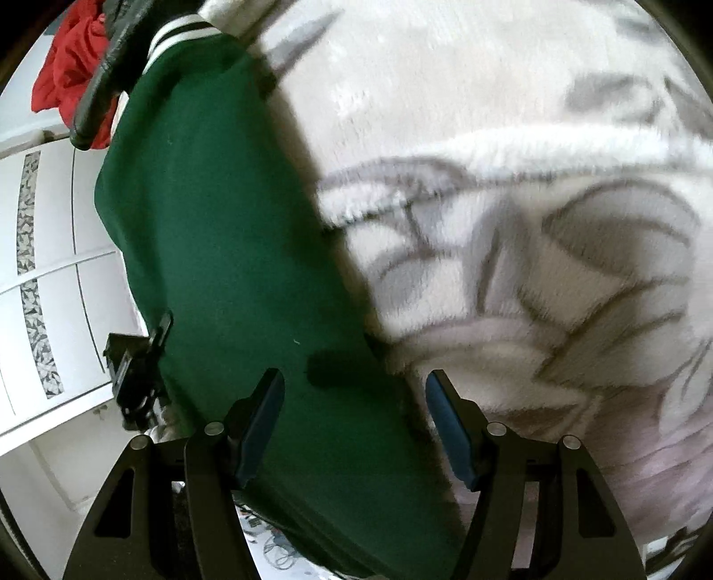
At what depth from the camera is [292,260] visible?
15.2 centimetres

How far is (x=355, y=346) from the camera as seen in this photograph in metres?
0.154

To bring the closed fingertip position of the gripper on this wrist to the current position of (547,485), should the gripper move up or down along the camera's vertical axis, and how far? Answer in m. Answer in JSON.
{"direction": "down", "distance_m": 0.020}

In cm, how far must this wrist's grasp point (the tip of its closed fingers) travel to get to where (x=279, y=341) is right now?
6.5

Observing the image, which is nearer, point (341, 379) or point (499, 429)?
point (499, 429)

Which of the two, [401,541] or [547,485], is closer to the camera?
[547,485]

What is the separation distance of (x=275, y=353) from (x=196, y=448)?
0.106 metres

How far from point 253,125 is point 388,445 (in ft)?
0.733

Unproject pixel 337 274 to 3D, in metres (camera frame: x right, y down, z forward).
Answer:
(-0.012, -0.017, 0.154)

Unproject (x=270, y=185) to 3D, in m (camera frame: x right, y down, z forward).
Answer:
(-0.053, -0.071, 0.149)

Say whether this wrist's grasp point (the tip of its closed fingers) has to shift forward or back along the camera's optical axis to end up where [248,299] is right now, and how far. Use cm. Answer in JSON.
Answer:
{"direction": "forward", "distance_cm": 3.9}

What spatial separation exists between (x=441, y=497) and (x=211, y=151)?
0.963ft

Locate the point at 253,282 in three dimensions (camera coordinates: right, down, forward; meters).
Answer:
(-0.065, -0.014, 0.163)

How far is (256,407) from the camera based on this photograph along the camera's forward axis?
96 millimetres

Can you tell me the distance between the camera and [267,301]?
163 millimetres

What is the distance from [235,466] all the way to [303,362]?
98 mm

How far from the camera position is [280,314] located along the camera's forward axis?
0.533 ft

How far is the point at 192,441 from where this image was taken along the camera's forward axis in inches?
2.66

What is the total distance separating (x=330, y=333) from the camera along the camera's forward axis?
156mm

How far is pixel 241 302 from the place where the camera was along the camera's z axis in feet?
0.564

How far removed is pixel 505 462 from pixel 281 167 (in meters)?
0.178

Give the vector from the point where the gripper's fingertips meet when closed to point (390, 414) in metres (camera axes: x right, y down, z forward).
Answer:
(0.018, 0.029, 0.026)

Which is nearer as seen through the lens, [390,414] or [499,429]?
[499,429]

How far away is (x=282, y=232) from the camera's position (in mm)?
151

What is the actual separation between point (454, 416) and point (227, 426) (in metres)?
0.080
